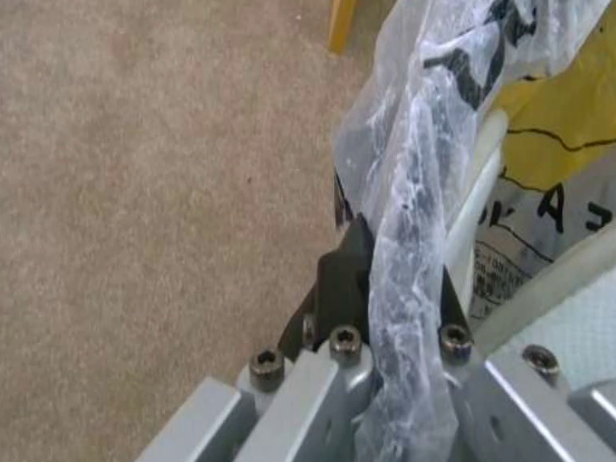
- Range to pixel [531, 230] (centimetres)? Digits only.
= 20.9
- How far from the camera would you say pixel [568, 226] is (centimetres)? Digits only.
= 19.9
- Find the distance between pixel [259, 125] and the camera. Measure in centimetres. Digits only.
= 55.1
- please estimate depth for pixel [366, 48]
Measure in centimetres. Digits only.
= 67.8
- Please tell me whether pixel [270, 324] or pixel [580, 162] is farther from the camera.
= pixel [270, 324]
